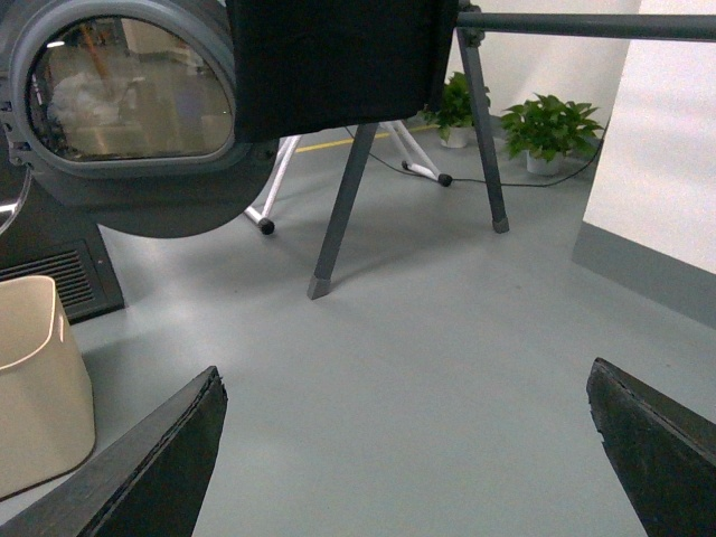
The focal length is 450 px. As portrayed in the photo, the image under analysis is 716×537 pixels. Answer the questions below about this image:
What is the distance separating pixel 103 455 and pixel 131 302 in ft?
3.638

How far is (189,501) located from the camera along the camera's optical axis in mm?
84

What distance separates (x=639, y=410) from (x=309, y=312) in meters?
0.959

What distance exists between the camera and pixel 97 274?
3.611 feet

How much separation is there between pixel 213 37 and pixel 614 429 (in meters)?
0.826

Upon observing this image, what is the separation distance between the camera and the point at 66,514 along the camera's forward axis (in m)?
0.060

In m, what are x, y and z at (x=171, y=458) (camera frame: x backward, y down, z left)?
(-0.077, 0.032, 0.033)

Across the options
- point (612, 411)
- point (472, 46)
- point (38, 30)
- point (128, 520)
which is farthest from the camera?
point (472, 46)

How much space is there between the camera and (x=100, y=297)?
1.058 m

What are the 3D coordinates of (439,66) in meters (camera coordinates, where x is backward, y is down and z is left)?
(-0.987, -0.462, -0.179)

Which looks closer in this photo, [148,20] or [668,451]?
[668,451]

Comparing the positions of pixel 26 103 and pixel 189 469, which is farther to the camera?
pixel 26 103

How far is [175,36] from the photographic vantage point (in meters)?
0.745

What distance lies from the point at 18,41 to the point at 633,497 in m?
0.959

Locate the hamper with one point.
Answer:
(34,380)

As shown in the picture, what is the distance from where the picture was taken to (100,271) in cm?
111.1

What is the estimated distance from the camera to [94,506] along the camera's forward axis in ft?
0.203

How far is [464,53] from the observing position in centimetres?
110.8
